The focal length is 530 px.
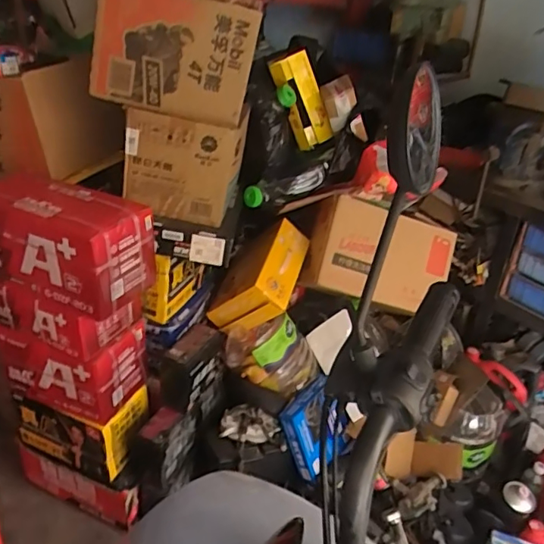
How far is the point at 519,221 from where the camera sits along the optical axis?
1930 millimetres

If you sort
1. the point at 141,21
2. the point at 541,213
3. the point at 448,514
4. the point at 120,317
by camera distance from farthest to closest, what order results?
1. the point at 541,213
2. the point at 448,514
3. the point at 120,317
4. the point at 141,21

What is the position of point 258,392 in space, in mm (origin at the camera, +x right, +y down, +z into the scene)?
(-43, 394, 1729)

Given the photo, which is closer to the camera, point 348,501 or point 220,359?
point 348,501

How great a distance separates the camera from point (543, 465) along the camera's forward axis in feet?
5.610

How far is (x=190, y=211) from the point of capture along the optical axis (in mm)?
1419

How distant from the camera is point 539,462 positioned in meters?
1.696

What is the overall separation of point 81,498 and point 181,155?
1068mm

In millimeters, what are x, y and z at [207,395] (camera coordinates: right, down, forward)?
(-203, 387, 1658)

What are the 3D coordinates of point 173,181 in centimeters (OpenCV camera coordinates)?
(-25.6, -23.4, 137.0)

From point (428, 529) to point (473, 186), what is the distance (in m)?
1.294

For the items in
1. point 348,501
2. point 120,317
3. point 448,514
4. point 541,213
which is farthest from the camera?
point 541,213

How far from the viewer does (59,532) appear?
1.569 meters

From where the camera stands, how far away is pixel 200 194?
1394 mm

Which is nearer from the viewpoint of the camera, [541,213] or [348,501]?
[348,501]

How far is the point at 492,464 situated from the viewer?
74.73 inches

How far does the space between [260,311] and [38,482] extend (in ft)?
3.002

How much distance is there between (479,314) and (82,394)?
5.287 feet

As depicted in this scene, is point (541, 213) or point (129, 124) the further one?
point (541, 213)

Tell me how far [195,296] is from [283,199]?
1.360ft

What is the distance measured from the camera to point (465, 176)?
84.39 inches

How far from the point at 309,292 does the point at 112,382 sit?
2.955 feet

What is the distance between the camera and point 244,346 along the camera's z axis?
5.528 feet
